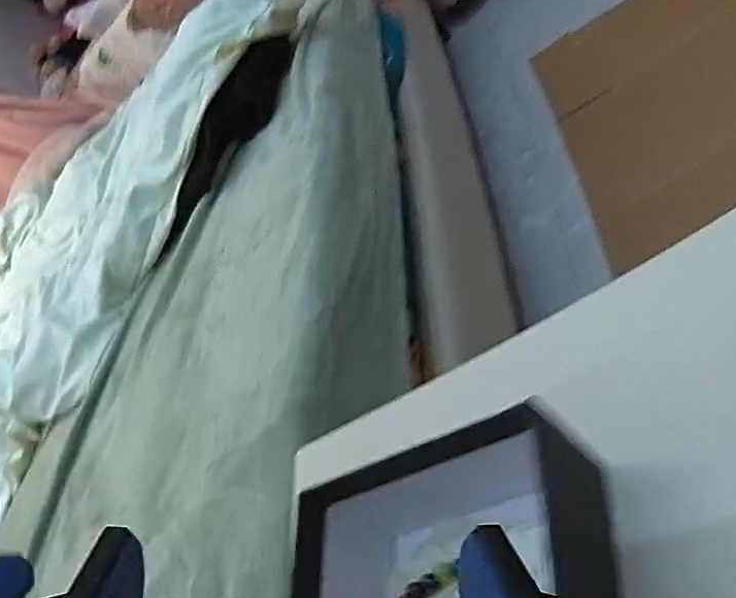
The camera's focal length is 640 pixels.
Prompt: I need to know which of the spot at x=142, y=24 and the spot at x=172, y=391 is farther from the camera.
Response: the spot at x=142, y=24

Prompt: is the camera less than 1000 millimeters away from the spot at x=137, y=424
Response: yes

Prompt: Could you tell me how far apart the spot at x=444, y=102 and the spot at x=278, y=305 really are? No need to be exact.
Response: 676 millimeters

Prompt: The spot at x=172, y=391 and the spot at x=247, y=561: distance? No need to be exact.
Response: 220 millimeters

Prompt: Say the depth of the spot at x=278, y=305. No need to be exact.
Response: 467 millimeters

